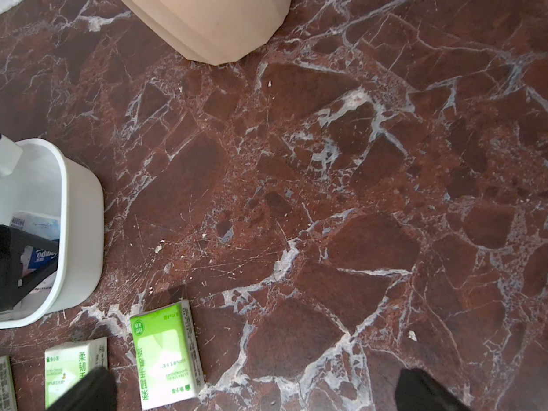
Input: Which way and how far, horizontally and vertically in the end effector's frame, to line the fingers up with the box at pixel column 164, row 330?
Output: 8.1 centimeters to the left / 11.7 centimeters down
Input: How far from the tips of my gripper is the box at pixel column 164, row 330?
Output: ~19.0 centimeters
